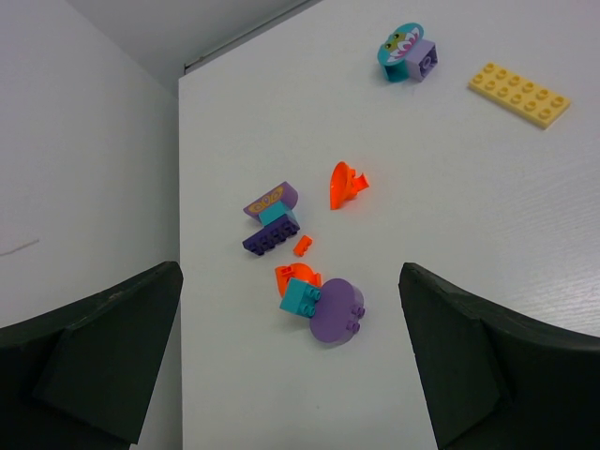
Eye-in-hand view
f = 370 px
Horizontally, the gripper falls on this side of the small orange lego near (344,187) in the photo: left
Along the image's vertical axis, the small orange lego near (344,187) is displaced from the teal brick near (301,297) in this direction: up.
